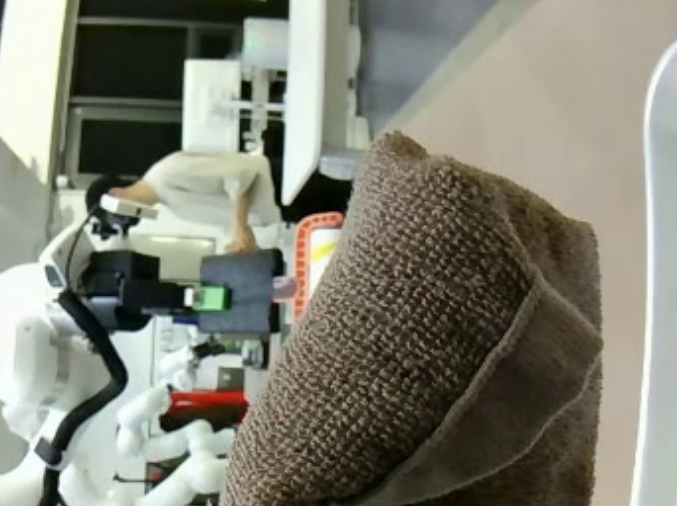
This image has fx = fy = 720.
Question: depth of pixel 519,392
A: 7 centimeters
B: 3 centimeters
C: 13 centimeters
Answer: C

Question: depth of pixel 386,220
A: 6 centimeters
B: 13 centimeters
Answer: B

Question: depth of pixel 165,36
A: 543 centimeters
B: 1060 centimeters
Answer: A

